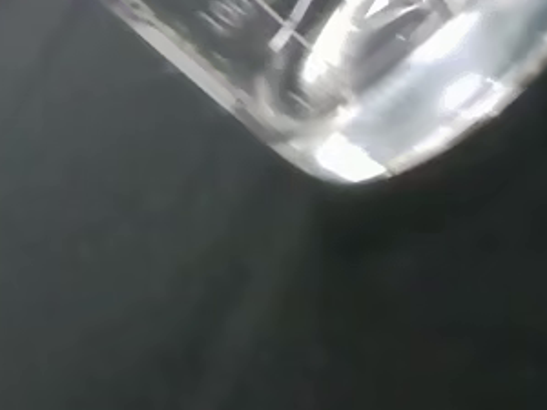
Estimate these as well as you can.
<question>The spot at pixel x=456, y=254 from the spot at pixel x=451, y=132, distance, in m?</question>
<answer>roughly 0.025m</answer>
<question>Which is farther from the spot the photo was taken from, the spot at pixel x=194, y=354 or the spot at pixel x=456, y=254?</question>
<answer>the spot at pixel x=194, y=354</answer>
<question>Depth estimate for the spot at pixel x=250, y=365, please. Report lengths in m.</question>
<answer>roughly 0.166m</answer>
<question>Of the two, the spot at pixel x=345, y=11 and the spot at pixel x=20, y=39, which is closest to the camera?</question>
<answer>the spot at pixel x=345, y=11</answer>
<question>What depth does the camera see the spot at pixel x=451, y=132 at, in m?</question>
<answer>roughly 0.163m</answer>
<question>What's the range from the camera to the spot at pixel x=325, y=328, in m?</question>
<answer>roughly 0.157m</answer>
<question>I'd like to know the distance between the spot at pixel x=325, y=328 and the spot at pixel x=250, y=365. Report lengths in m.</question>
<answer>roughly 0.015m</answer>
